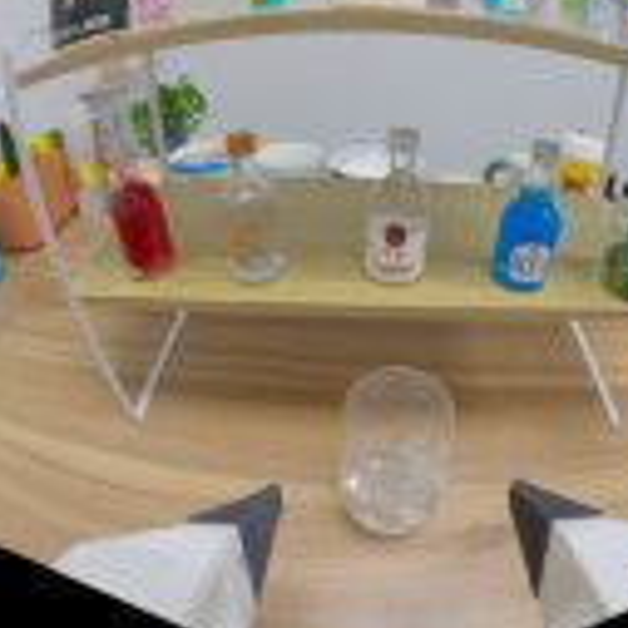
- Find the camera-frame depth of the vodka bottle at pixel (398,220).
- 24.3 centimetres.
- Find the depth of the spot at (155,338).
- 48.8 centimetres.
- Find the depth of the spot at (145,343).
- 48.1 centimetres.
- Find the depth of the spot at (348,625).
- 24.6 centimetres.
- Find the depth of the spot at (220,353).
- 46.5 centimetres.
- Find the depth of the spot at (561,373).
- 40.3 centimetres.
